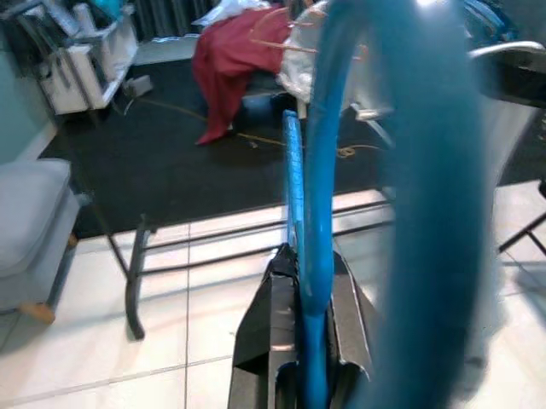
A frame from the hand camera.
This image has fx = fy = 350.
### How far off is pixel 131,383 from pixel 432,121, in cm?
99.7cm

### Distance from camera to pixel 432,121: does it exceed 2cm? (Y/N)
Y

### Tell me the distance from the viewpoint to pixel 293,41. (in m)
0.913m

